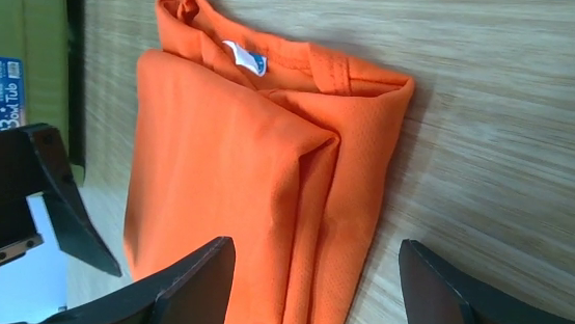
For the fingertips to be even with the pinched orange cloth seen at (271, 161), the arm must advance 30 millimeters.
The remaining forward travel before the fingers are even with the small white tag seen at (254, 62) is 101 millimeters.
The lateral offset of the pinched orange cloth seen at (271, 161) from the gripper fingertips is 17 millimeters left.
Relative to my fingers, the small white tag seen at (254, 62) is on my left.
